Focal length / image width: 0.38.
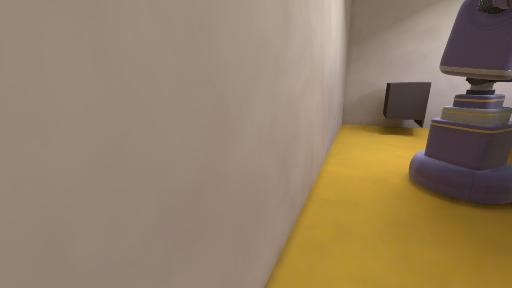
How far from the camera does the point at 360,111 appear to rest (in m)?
3.506

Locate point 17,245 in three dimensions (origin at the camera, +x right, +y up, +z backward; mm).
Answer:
(-222, -94, -194)

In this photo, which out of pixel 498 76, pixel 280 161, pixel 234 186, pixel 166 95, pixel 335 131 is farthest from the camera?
pixel 335 131

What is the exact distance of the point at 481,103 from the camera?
1.271 meters

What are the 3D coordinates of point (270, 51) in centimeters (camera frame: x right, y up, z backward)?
(4.6, 29.5, -66.4)

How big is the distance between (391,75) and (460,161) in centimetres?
230.5

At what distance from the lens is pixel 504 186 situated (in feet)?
3.996

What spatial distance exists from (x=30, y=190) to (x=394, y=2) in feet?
13.293

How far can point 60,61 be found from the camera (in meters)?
0.209

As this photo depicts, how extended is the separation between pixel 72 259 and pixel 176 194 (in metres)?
0.152

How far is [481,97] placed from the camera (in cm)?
126.7

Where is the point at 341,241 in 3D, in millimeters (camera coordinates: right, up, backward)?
(424, -483, -1034)

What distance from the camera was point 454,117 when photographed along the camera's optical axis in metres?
1.375

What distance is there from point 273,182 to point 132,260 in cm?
56.0

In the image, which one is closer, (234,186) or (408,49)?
(234,186)

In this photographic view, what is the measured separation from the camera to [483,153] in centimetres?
125.1

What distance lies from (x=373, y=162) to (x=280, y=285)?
1.587 metres

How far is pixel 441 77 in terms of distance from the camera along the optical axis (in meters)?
2.939

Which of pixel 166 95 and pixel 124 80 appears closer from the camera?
pixel 124 80

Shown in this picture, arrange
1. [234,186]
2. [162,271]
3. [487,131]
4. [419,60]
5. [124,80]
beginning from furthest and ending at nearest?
1. [419,60]
2. [487,131]
3. [234,186]
4. [162,271]
5. [124,80]

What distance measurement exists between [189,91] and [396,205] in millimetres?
1448

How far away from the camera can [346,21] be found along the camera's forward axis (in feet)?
9.033

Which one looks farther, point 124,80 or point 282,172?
point 282,172
